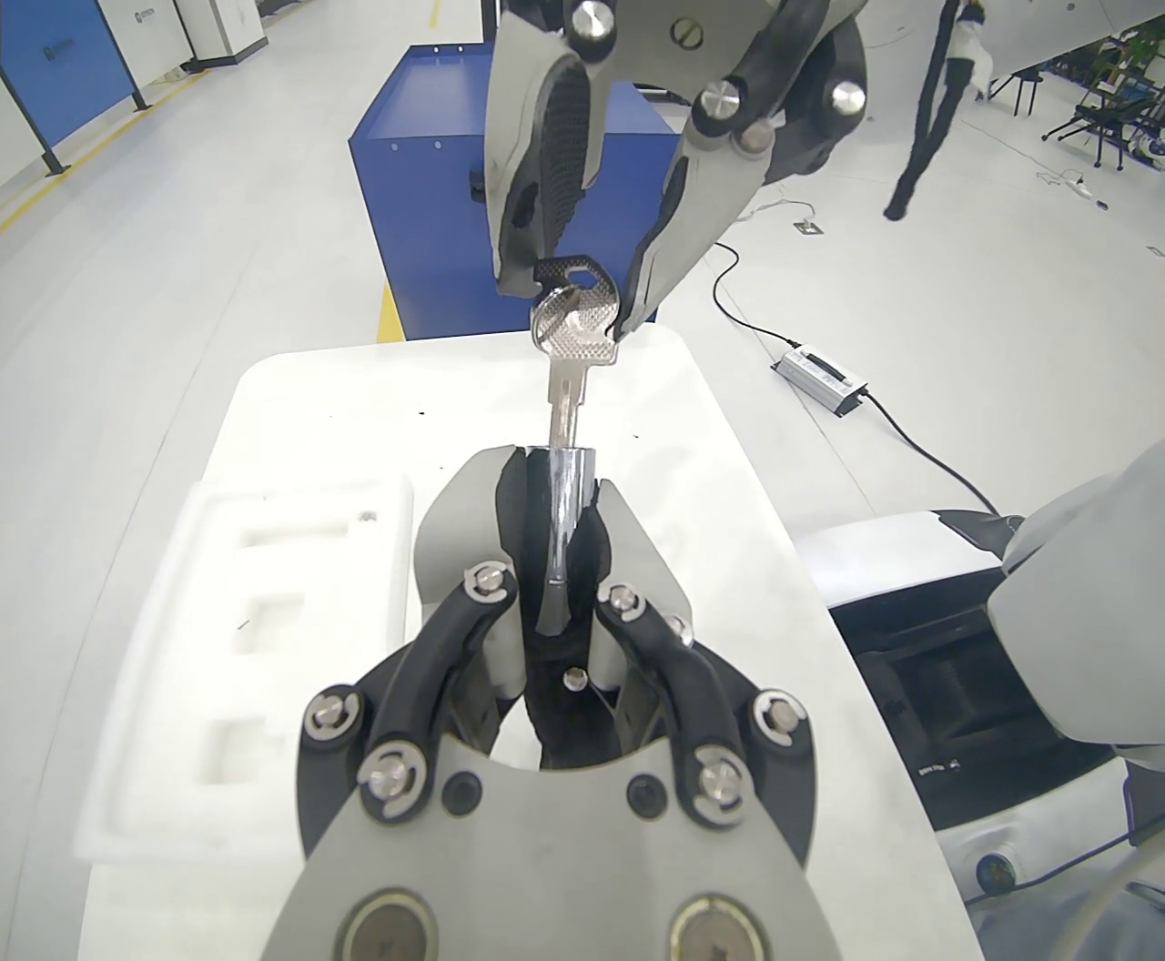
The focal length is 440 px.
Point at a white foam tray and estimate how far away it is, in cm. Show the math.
Pixel: (166, 655)
Endpoints: (189, 862), (317, 488)
Apparent span = √((317 - 189)² + (862 - 488)²) = 395 px
Actual span ≈ 28.7 cm
Distance = focal length · actual span / apparent span = 440 · 28.7 / 395 = 32.0 cm
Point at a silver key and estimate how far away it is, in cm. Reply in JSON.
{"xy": [570, 362], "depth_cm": 11.7}
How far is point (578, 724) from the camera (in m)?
0.113
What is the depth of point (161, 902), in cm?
25.0
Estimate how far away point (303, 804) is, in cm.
5.8
